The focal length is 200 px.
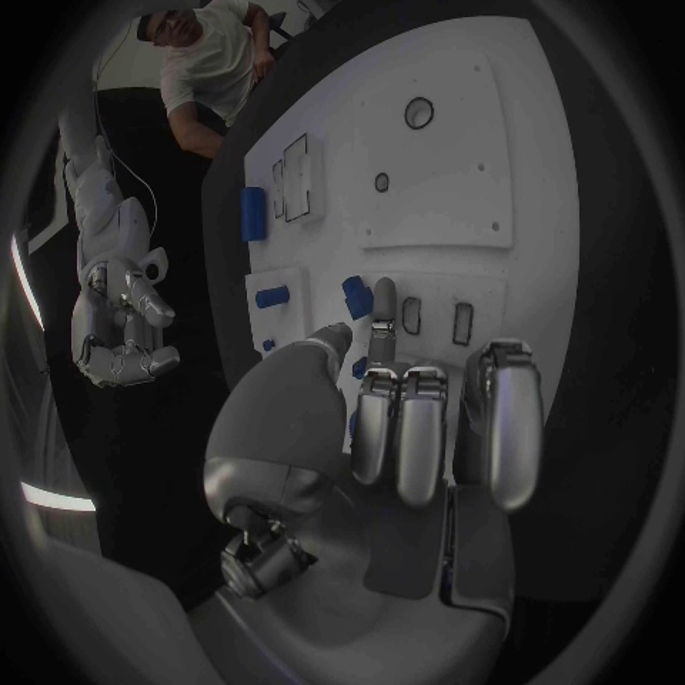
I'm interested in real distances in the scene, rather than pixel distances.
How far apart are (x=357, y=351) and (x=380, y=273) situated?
64mm

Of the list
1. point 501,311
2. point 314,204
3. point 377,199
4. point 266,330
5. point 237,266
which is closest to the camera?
point 501,311

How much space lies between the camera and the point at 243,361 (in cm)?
40.6

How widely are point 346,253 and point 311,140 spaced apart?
0.097 meters

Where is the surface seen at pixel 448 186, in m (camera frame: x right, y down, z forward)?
(0.066, -0.080, 0.098)

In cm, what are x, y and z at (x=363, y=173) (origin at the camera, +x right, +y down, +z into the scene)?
(1.4, -10.8, 13.2)

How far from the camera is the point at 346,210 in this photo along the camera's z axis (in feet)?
0.514

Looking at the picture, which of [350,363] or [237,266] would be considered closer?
[350,363]

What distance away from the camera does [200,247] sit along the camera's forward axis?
82.1 centimetres

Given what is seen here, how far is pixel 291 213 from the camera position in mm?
174

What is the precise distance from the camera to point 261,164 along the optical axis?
21.4cm

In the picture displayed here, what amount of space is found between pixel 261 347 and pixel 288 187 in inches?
7.56

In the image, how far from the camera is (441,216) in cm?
10.6

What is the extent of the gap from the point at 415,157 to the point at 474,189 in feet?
0.142

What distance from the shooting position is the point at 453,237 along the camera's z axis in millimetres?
105

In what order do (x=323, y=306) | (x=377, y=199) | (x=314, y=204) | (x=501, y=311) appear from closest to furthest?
1. (x=501, y=311)
2. (x=377, y=199)
3. (x=314, y=204)
4. (x=323, y=306)

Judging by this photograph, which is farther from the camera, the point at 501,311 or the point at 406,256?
the point at 406,256

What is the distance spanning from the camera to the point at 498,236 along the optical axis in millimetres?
88

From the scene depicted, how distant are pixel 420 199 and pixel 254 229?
202 mm

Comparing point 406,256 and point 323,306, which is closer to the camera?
point 406,256

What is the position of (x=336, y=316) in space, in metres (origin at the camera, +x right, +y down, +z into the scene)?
(-0.009, -0.022, 0.192)

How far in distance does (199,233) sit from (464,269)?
1187mm

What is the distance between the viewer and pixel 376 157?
0.399 feet
